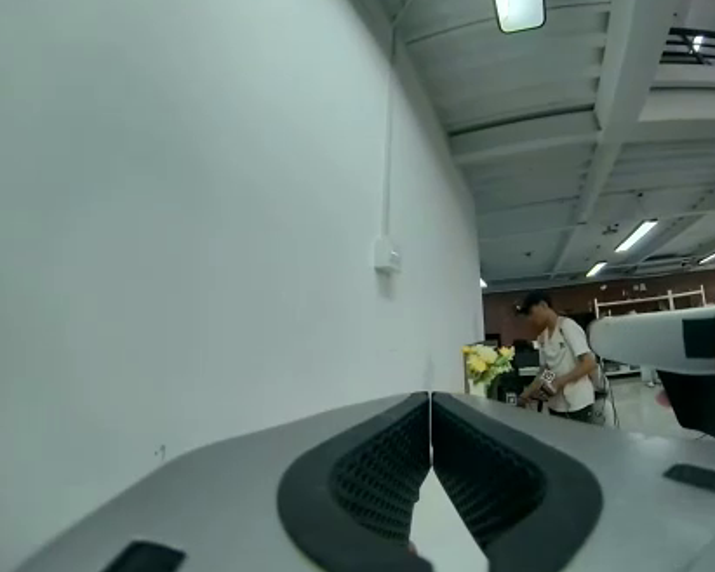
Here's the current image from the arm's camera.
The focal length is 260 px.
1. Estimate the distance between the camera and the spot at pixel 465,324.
approx. 1643 millimetres
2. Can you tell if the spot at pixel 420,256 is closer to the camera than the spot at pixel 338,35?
no
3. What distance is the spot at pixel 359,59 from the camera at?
approx. 678 millimetres
